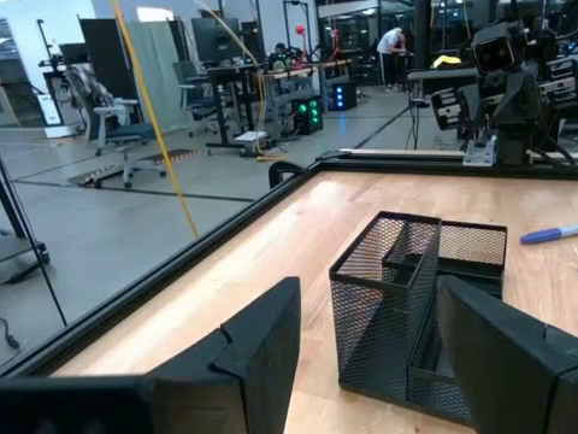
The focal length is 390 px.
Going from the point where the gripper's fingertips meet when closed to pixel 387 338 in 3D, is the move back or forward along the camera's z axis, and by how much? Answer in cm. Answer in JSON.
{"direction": "forward", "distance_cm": 14.0}

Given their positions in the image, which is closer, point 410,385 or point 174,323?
point 410,385

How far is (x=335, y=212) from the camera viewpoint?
60.1 centimetres

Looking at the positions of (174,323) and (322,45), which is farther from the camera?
(322,45)

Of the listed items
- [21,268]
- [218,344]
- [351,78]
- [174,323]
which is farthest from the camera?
[351,78]

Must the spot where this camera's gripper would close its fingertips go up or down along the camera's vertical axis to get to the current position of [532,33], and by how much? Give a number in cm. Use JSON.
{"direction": "up", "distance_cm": 26.9}

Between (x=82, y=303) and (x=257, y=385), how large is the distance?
7.515 ft

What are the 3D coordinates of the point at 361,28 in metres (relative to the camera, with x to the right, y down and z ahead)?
(1.092, -2.806, 5.713)

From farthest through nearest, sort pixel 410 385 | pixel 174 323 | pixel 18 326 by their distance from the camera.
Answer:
1. pixel 18 326
2. pixel 174 323
3. pixel 410 385

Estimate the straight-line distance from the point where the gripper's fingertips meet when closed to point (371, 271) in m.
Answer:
0.211

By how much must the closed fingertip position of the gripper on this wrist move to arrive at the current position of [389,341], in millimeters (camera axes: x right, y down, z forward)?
(44, 61, 140)

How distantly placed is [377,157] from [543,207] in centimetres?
35.5

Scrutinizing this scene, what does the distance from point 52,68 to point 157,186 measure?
258.3cm

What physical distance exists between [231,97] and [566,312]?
5309 millimetres

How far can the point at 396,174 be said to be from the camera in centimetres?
74.1

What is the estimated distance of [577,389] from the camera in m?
0.050

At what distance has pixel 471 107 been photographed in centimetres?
49.4

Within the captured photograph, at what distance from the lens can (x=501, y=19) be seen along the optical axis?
0.509 meters

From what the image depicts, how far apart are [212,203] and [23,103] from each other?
3.585 meters

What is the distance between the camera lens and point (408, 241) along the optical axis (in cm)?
31.6

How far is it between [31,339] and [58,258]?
34.20 inches

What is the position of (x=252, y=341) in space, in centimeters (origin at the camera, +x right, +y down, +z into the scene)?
(-0.6, 2.2, 7.0)

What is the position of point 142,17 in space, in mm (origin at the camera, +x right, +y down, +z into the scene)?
(-1912, -2631, 5349)

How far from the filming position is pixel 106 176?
4311mm

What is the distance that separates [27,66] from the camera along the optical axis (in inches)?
203.48

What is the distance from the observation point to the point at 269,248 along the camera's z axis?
516 mm
